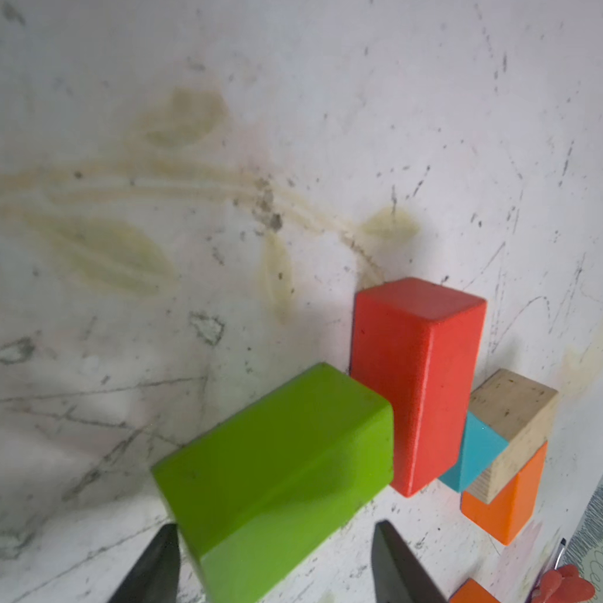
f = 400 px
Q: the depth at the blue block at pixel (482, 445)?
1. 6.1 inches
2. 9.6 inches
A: 1
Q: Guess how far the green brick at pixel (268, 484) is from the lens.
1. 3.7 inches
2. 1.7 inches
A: 1
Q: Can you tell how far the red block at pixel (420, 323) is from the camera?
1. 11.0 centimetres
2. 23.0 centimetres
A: 1
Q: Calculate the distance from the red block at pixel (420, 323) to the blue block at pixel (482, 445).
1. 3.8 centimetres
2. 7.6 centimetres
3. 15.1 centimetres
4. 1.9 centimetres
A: 2
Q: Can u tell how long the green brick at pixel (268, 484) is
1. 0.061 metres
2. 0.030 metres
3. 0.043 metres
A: 1
